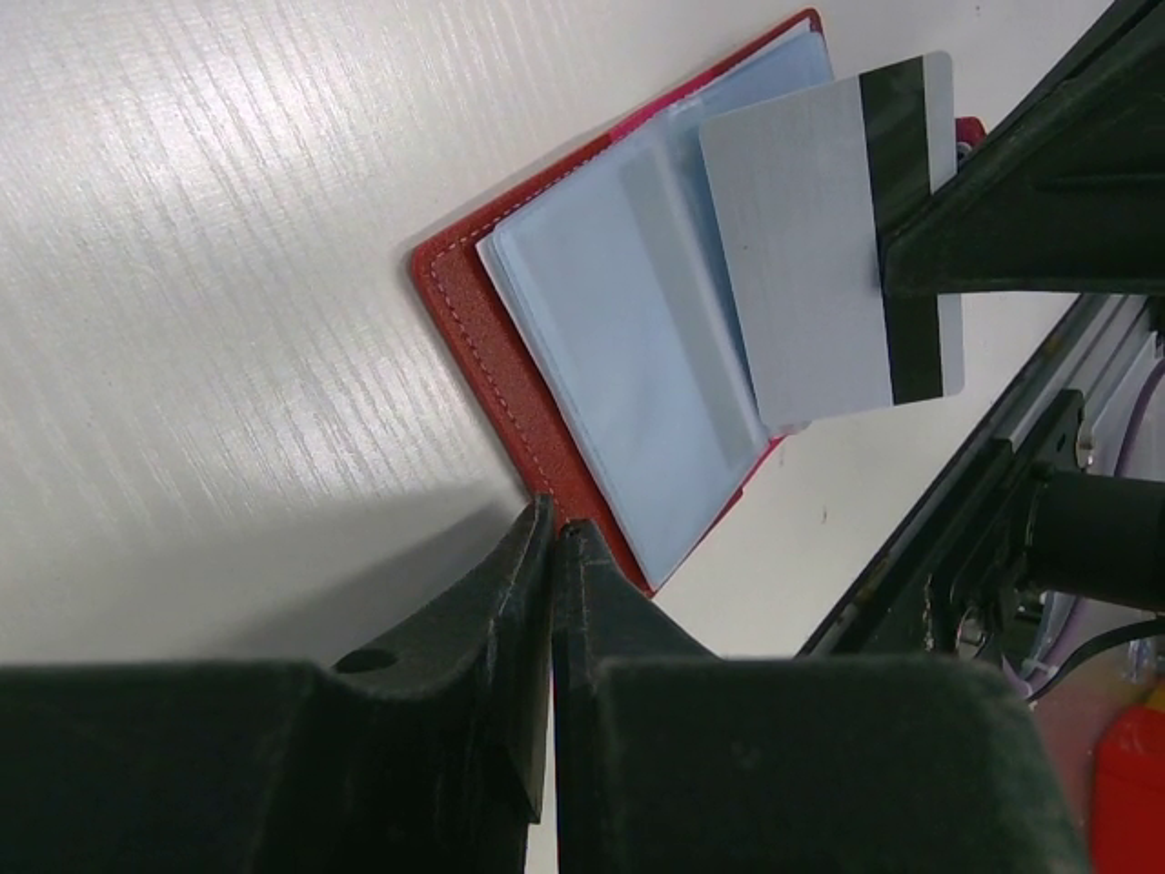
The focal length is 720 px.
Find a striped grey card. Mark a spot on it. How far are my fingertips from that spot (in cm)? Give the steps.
Where the fingertips would meet: at (556, 535), depth ≈ 14.9 cm
Striped grey card: at (820, 168), depth ≈ 16.5 cm
Forward = object depth - fingertip depth = 16.5 - 14.9 = 1.6 cm
Right of the fingertips ≈ 6.0 cm
Down from the fingertips ≈ -8.3 cm
Total distance = √(forward² + right² + down²) = √(1.6² + 6.0² + (-8.3)²) = 10.4 cm
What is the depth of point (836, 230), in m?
0.171
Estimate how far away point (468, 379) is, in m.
0.143
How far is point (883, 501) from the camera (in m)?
0.275
